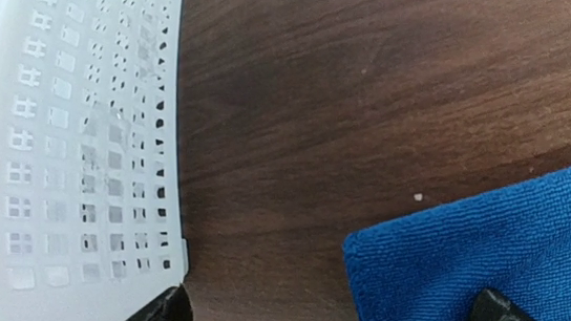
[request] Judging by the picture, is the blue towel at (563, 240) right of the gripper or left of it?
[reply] Right.
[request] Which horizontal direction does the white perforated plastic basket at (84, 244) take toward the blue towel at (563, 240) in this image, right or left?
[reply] Right.
